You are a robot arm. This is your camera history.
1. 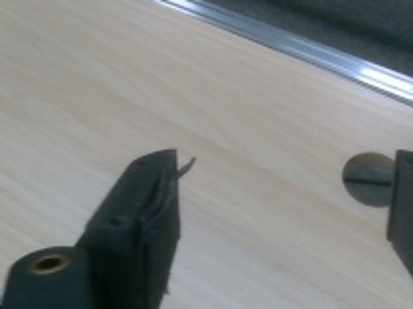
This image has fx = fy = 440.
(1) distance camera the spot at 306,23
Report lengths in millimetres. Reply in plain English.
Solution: The camera is 1324 mm from the spot at 306,23.
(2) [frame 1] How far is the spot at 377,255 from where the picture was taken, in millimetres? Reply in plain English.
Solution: Close to 302 mm.
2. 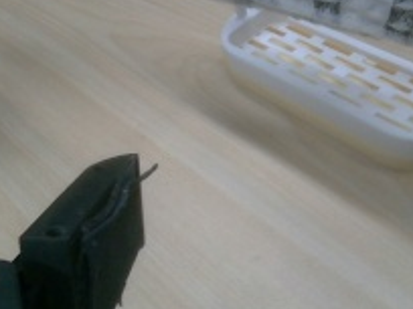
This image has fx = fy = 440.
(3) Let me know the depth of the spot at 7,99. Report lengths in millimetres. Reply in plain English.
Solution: About 325 mm.
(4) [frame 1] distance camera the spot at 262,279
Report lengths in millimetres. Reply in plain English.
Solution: 301 mm.
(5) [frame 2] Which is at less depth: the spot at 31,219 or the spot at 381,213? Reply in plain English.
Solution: The spot at 381,213 is closer.
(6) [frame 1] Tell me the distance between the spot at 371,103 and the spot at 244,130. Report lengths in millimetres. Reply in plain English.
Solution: 115 mm
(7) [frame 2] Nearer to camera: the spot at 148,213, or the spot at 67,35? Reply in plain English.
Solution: The spot at 148,213, I think.
